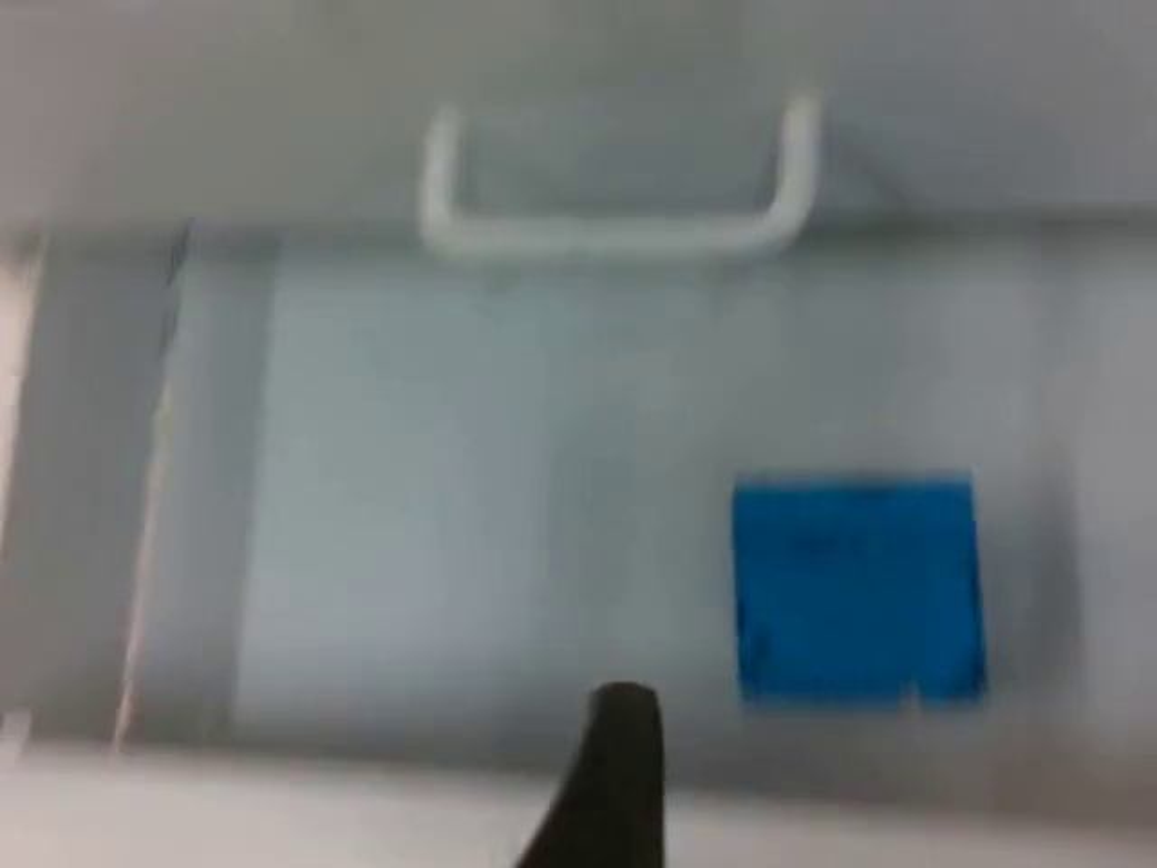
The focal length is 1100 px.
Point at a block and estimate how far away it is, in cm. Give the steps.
Position in the image: (857, 586)
Edges: (734, 592), (980, 592)
Size in pixels = 980 - 734 = 246 px
True size: about 4.9 cm
Distance from the camera = focal length * true size / size in pixels = 1100 * 4.9 / 246 = 21.9 cm
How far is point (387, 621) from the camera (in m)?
0.313
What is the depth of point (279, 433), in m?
0.337
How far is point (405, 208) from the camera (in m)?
0.234
